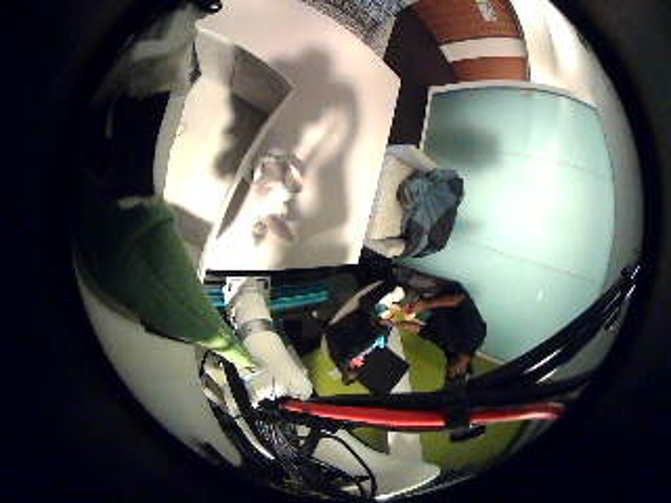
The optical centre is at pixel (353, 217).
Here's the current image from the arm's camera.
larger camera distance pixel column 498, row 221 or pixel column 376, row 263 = pixel column 376, row 263
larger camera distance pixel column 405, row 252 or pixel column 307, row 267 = pixel column 405, row 252
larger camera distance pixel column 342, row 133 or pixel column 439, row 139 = pixel column 439, row 139
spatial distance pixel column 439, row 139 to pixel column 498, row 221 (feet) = 4.7
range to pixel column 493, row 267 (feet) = 4.4
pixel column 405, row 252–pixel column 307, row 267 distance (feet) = 3.1
